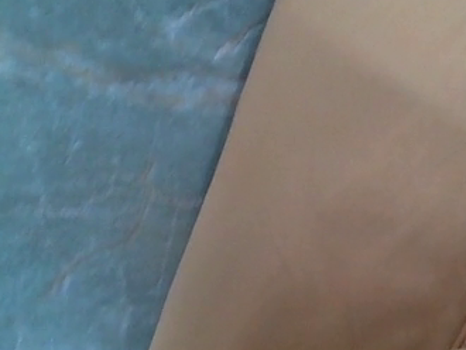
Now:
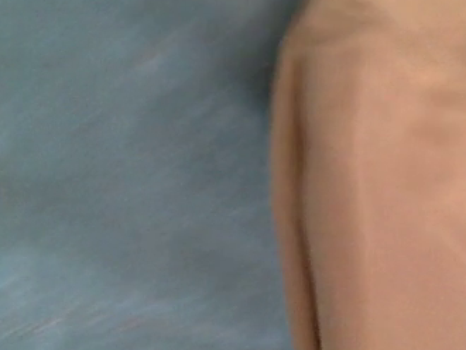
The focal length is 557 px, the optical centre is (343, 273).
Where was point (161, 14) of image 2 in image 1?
[53, 240]
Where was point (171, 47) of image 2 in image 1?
[75, 267]
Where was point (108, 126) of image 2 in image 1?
out of view
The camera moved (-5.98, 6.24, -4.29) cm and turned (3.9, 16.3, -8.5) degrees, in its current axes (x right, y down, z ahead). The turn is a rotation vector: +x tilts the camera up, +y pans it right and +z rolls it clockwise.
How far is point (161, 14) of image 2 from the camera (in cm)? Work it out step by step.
Match in image 1: (53, 240)
Lens distortion: small
With the camera's turn undone = (53, 240) rotated by (-3.9, -16.3, 8.5) degrees = (-180, 210)
Disparity in x = -180 − 161 = -341 px
Pixels from centre = -180 − 343 = -523 px
Depth = (focal length × move right − pixels from centre × move ahead) ÷ disparity = (557 × (-5.98) − (-523) × (-4.29)) ÷ (-341) = (-3330.86 − 2243.67) ÷ (-341) = -5574.53 ÷ (-341) = 16.3 cm
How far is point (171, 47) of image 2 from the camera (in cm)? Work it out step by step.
Match in image 1: (75, 267)
Lens distortion: small
With the camera's turn undone = (75, 267) rotated by (-3.9, -16.3, 8.5) degrees = (-155, 246)
Disparity in x = -155 − 171 = -326 px
Pixels from centre = -155 − 343 = -498 px
Depth = (focal length × move right − pixels from centre × move ahead) ÷ disparity = (557 × (-5.98) − (-498) × (-4.29)) ÷ (-326) = (-3330.86 − 2136.42) ÷ (-326) = -5467.28 ÷ (-326) = 16.8 cm
